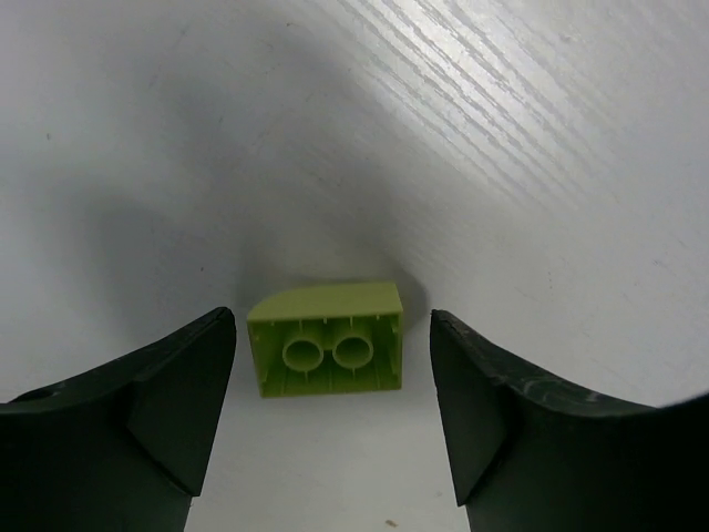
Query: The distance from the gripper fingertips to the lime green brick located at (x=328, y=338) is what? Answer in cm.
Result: 1.2
